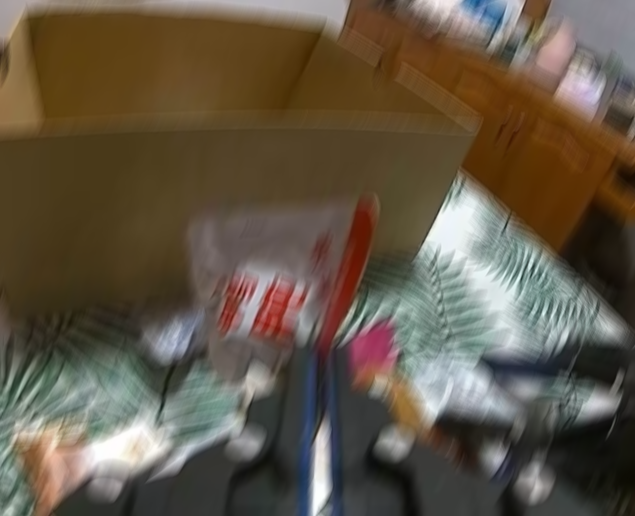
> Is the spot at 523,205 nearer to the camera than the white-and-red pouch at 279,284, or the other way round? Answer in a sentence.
That would be the white-and-red pouch at 279,284.
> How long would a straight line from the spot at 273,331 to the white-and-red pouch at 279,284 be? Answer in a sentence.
They're about 0.6 inches apart.
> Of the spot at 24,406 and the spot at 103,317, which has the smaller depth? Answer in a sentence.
I'd say the spot at 24,406.
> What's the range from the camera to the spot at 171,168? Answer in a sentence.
I'd estimate 7.8 inches.
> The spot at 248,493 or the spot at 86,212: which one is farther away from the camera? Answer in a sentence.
The spot at 86,212 is the more distant one.
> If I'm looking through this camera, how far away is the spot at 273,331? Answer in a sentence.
I'd say 5.2 inches.
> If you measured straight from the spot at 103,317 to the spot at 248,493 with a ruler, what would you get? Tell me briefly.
Best guess: 8.0 inches.
